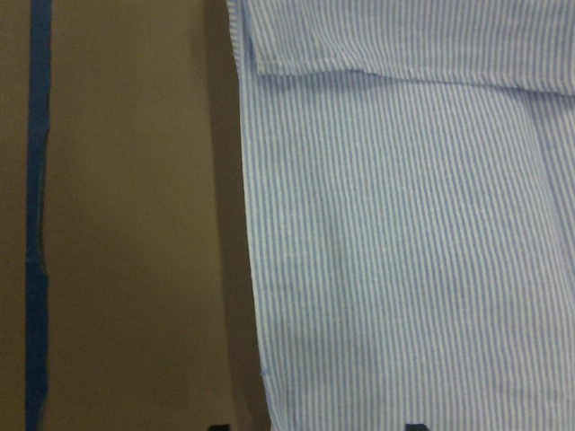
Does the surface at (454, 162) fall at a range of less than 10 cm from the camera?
nope

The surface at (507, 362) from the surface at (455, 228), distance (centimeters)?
5.6

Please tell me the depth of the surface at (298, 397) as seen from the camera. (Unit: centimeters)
16.3

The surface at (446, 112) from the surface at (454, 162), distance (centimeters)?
2.3

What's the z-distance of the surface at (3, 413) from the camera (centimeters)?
17.4

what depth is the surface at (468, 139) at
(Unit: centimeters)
18.0

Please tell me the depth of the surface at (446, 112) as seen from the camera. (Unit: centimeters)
18.2

